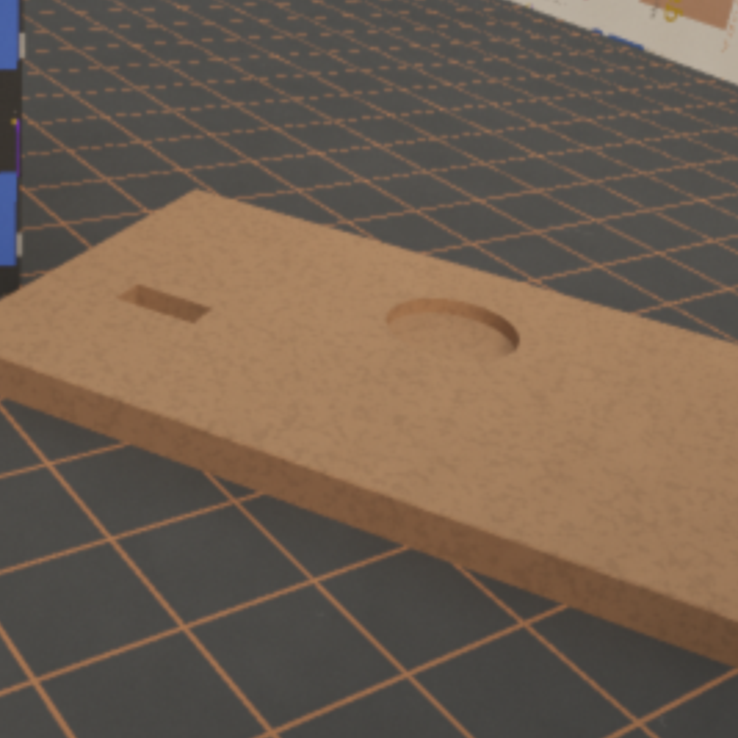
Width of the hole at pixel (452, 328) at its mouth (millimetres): 36 mm
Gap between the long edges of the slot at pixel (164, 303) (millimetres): 11 mm
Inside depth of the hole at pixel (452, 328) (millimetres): 5 mm
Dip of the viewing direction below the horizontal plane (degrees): 29 deg
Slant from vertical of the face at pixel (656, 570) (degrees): 90 deg
